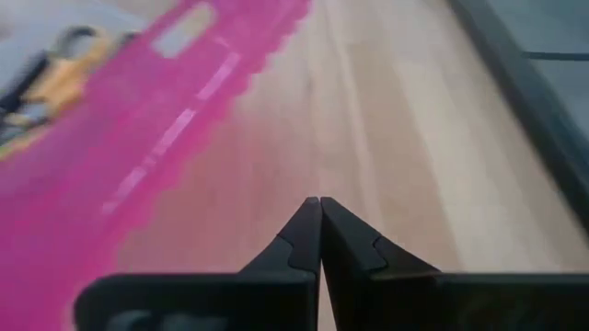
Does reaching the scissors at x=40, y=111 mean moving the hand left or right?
left
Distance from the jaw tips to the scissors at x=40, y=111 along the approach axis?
about 13.8 cm
